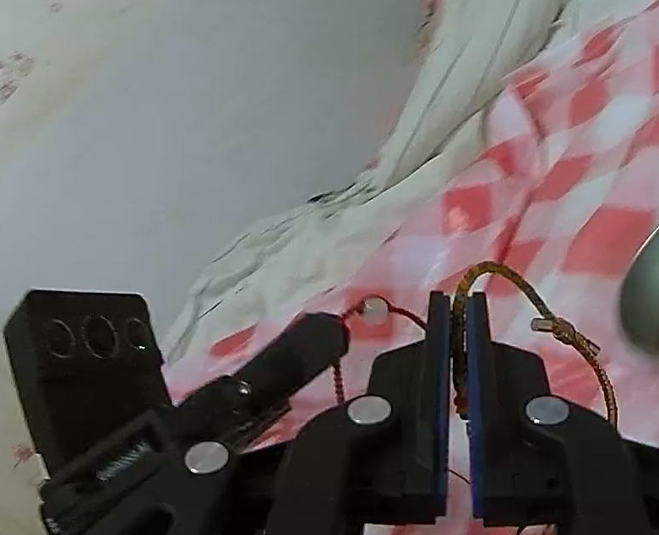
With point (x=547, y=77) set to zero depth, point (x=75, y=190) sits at forty-one centimetres.
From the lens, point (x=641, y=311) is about twenty-three centimetres away.
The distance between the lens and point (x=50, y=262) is ninety-three centimetres.
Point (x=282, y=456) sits eight centimetres from the camera.
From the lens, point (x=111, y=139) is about ninety-seven centimetres away.
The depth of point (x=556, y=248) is thirty-six centimetres.
